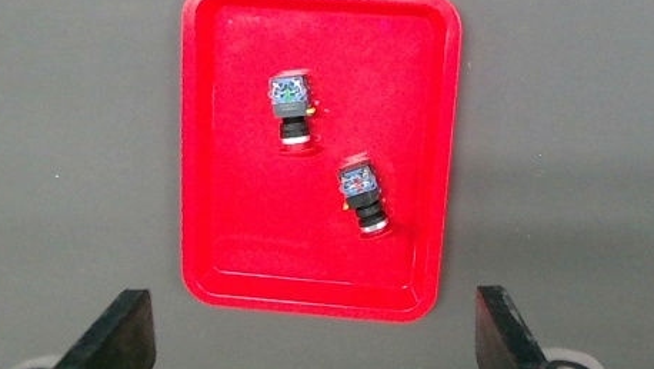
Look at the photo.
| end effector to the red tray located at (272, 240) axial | 42 centimeters |
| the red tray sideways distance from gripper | 8 centimeters left |
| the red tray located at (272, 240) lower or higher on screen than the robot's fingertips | higher |
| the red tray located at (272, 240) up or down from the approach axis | down |
